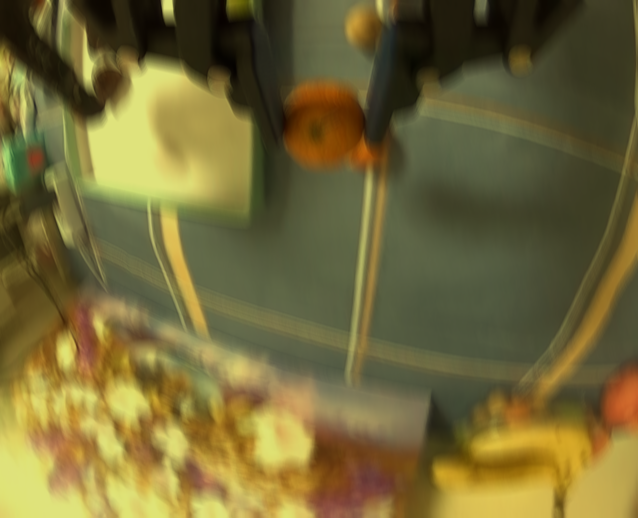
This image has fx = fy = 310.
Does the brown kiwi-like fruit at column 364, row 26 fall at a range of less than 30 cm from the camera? yes
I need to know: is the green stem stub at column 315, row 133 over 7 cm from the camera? yes
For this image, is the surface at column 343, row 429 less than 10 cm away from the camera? no
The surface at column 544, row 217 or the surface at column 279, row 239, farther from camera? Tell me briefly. The surface at column 279, row 239, it's more distant.
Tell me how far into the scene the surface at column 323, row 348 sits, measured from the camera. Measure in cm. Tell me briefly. Depth: 32.2 cm.
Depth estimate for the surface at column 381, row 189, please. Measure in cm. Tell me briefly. It's about 21.5 cm away.
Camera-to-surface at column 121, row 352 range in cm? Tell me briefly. Somewhere near 36.4 cm.
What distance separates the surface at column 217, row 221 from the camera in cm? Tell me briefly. Looks like 27.9 cm.
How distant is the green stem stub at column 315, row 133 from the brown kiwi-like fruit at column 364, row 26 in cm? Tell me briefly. About 10.6 cm, straight-line.
